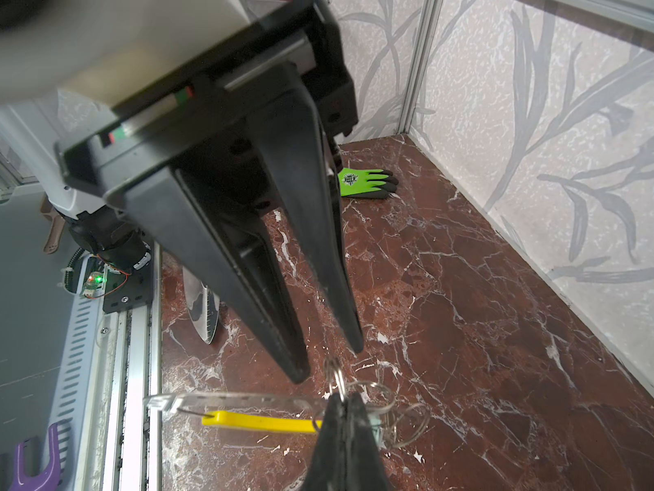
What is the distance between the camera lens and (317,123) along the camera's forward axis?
0.279 feet

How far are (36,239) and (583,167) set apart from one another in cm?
103.9

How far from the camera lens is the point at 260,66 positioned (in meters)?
0.091

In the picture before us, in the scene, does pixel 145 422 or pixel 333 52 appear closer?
pixel 333 52

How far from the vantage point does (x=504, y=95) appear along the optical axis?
1.900 feet

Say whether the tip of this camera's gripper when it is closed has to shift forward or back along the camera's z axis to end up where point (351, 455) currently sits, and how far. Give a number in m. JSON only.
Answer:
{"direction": "back", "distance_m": 0.029}

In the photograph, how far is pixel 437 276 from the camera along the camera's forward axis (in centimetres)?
54.0

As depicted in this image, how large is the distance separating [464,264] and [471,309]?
0.099 meters

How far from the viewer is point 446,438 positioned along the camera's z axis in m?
0.375

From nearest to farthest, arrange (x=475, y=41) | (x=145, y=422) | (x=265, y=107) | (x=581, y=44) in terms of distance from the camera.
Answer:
(x=265, y=107) < (x=145, y=422) < (x=581, y=44) < (x=475, y=41)

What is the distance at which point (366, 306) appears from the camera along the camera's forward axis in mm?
498

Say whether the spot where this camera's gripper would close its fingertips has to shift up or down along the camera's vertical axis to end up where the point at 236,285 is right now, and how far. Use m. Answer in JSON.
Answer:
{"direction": "up", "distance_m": 0.039}

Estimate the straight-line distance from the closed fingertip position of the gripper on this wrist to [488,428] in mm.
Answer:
416

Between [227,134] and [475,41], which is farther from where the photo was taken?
[475,41]

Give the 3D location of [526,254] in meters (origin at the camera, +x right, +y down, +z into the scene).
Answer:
(0.455, 0.020, 0.604)

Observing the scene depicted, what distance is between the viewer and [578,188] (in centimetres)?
48.6

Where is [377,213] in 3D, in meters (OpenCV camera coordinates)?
(0.118, -0.069, 0.645)

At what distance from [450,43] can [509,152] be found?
1.006 ft

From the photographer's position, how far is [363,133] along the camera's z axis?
893 mm

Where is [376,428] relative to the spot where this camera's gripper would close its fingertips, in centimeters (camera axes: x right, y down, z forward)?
(6.3, 18.0, 27.3)

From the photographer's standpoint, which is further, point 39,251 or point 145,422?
point 39,251

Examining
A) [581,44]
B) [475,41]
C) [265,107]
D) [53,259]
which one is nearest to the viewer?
[265,107]

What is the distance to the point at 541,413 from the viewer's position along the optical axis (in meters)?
0.394

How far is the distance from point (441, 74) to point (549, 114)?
31.7cm

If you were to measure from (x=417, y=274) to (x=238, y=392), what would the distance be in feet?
1.205

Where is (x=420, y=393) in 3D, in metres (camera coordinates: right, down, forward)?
(0.142, 0.210, 0.409)

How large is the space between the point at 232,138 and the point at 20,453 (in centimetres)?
49.3
